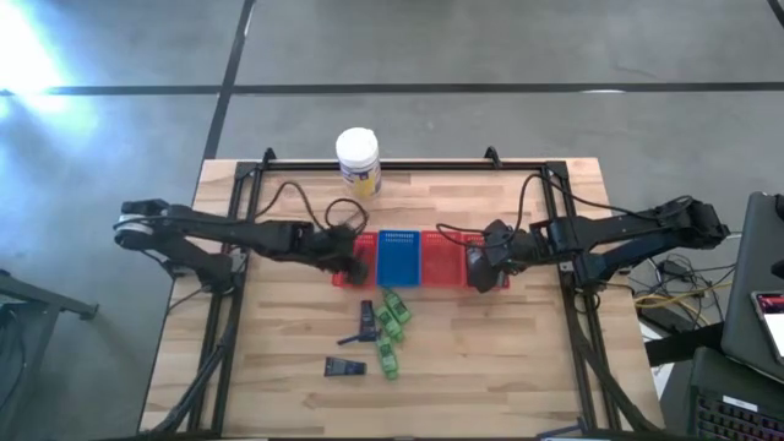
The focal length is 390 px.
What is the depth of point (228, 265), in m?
0.930
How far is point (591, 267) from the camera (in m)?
0.885
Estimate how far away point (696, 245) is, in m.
0.689
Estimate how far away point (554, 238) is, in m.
0.710
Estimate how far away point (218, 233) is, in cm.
70.0
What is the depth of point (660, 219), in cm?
67.0
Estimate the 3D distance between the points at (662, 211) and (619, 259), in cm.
19.6
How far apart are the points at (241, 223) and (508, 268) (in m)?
0.546
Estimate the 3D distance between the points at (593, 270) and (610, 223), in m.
0.225
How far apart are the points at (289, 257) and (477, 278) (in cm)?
38.1
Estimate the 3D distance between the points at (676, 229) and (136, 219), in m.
0.932
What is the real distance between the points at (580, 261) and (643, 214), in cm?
25.9
